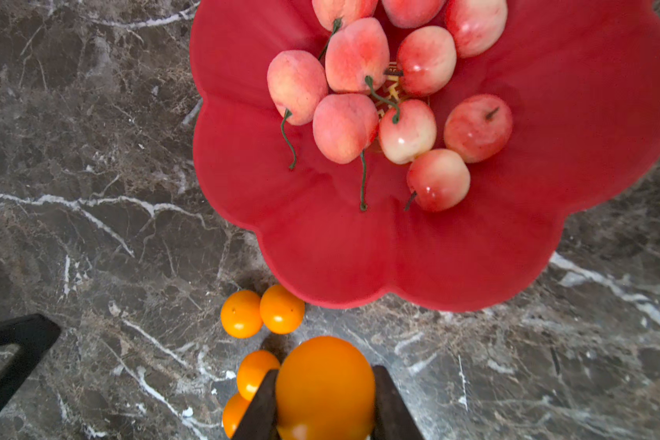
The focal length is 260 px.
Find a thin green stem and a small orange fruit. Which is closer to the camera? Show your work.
Thin green stem: at (367, 79), depth: about 16.2 cm
Small orange fruit: at (240, 311), depth: about 19.1 cm
Depths: 16.2 < 19.1
Closer: thin green stem
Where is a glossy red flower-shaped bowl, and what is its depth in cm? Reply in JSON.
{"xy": [583, 65], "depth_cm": 13.1}
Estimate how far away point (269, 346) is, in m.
0.22
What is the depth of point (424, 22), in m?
0.17
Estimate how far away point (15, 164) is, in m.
0.30
